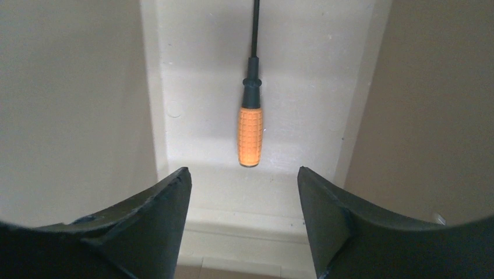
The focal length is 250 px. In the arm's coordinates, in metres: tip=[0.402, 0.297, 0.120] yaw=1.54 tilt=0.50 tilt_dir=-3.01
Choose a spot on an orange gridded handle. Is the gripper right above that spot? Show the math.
Orange gridded handle: at (249, 139)
Going straight down, the gripper lands at: (254, 127)
Offset right in the picture ≈ -0.004 m
Offset up in the picture ≈ -0.011 m
Picture right, in the arm's axes = (cos(yaw), sin(yaw)) = (cos(1.54), sin(1.54)) = (0.031, 1.000)
Picture up, in the arm's axes = (-sin(yaw), cos(yaw)) = (-1.000, 0.031)
Move = offset right · picture right + offset up · picture up = -0.004 · (0.031, 1.000) + (-0.011) · (-1.000, 0.031) = (0.011, -0.004) m
Goal = tip + move = (0.402, 0.297) + (0.011, -0.004) = (0.413, 0.293) m
Length of the move = √(0.011² + (-0.004)²) = 0.012 m
Lined up (within 0.02 m)? 0.012 < 0.02, so yes
